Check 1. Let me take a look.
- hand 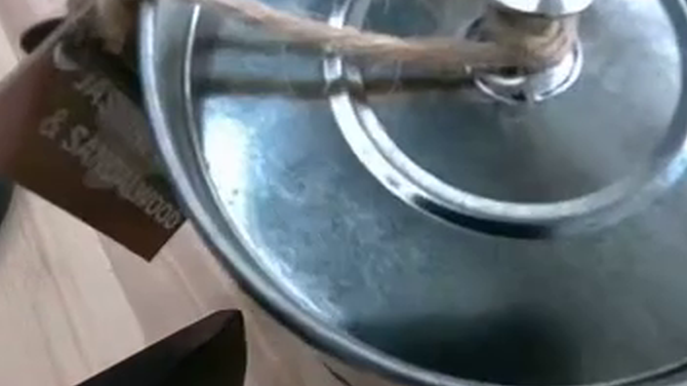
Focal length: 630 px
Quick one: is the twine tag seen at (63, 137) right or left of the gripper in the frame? left
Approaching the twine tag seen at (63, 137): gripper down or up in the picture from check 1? up
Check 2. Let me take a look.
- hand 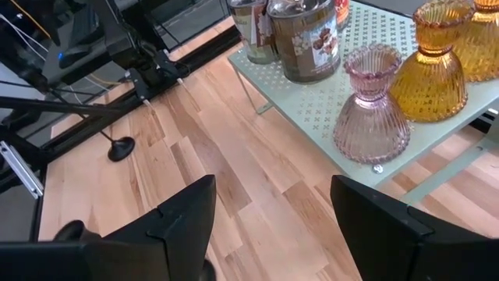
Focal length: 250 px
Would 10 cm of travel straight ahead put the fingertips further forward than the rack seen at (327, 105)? no
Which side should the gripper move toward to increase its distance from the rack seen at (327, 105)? left
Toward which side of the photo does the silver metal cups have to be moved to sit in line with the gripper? left
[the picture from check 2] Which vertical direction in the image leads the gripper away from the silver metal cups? down
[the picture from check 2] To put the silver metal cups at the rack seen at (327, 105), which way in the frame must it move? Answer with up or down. down
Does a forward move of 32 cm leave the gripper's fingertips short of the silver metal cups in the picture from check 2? no
